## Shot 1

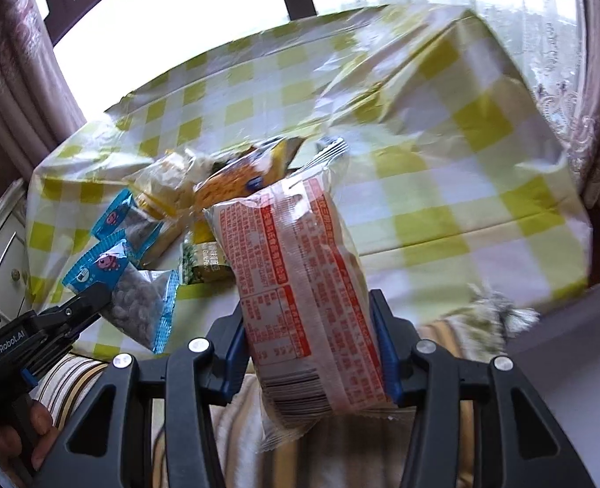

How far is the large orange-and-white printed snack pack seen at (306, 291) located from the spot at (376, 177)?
About 21.8 cm, straight-line.
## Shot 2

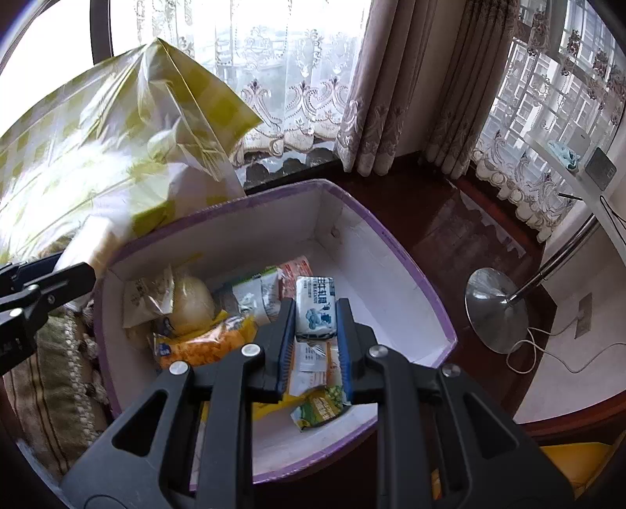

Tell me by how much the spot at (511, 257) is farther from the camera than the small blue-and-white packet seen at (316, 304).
105.0 cm behind.
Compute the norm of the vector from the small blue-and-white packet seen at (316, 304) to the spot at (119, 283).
Estimated: 24.3 cm.
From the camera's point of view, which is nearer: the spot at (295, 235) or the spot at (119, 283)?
The spot at (119, 283) is nearer.
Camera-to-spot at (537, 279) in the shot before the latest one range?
Roughly 14.7 cm.
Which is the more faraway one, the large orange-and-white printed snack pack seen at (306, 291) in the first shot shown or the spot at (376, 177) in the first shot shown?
My answer is the spot at (376, 177) in the first shot shown.
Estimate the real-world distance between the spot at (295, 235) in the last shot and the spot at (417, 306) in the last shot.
~19.5 cm
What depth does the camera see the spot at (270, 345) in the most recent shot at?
Roughly 8.5 cm from the viewpoint.
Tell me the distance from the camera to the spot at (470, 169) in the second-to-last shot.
It's roughly 23.2 cm from the lens.
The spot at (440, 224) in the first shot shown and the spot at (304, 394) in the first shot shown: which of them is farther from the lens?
The spot at (440, 224) in the first shot shown is the more distant one.
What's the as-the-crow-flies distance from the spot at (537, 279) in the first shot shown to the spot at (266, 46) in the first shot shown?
61.6 cm
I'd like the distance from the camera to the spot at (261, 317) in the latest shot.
Approximately 23.5 cm.
